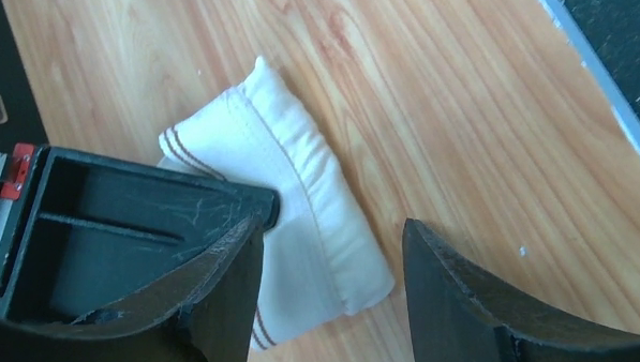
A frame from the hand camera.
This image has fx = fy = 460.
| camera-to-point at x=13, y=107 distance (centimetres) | 38 |
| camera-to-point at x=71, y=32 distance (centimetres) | 32 |
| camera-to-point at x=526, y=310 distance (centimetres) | 8 |
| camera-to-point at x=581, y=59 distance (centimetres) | 11 |
